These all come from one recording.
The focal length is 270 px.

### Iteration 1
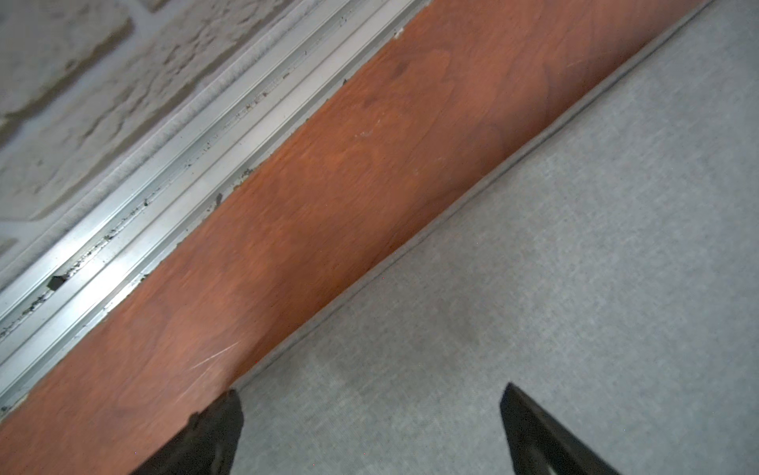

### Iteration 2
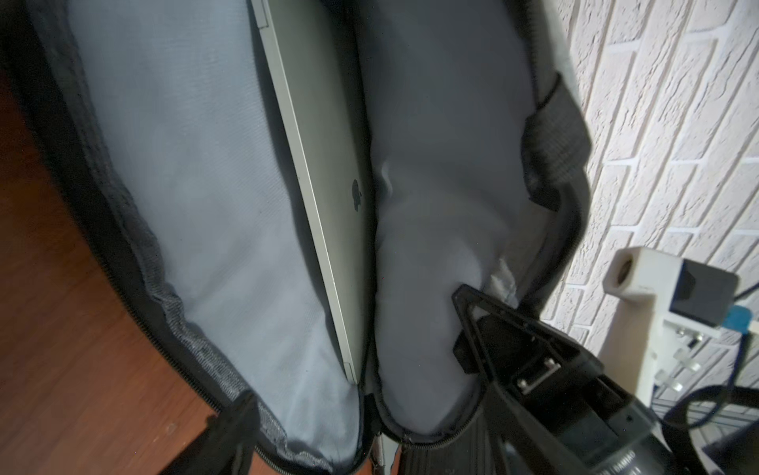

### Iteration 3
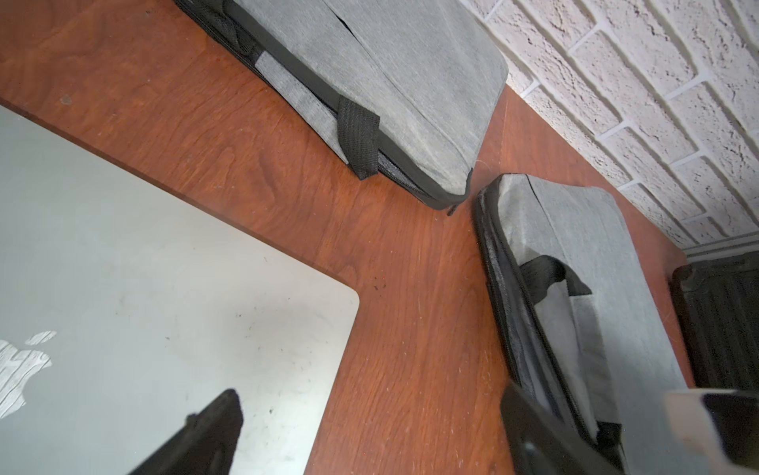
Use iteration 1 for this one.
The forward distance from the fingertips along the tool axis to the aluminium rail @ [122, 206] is 7.0 centimeters.
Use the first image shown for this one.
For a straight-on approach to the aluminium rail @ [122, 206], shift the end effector 13.3 centimeters to the left and 4.0 centimeters up.
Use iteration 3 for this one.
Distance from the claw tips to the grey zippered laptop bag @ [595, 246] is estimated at 38.0 centimeters.
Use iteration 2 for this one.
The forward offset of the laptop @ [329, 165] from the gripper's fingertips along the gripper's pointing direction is 14.3 centimeters.
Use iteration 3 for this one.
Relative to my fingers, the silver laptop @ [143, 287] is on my left.
